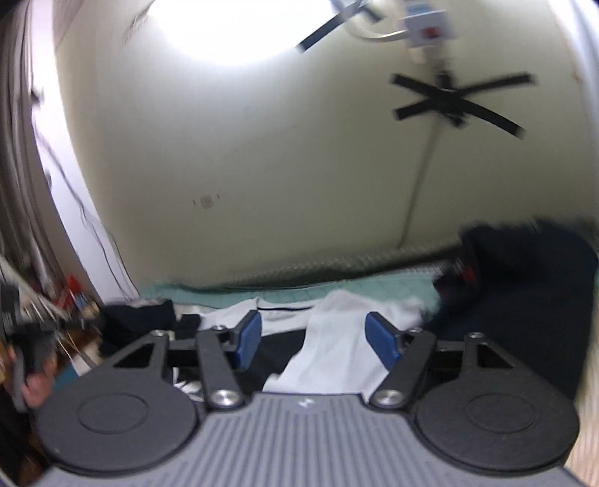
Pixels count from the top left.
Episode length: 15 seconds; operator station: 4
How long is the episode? 15 seconds
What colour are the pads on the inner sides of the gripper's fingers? The pads are blue.
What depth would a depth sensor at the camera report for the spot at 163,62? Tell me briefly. Roughly 464 millimetres.
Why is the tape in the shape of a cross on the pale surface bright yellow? The tape on the pale surface is black, not yellow.
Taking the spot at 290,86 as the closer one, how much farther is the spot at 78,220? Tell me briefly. Approximately 317 millimetres.
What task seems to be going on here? The gripper seems to be handling or sorting a pile of clothes or cloth.
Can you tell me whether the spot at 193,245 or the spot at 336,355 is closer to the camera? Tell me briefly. The spot at 336,355, I think.
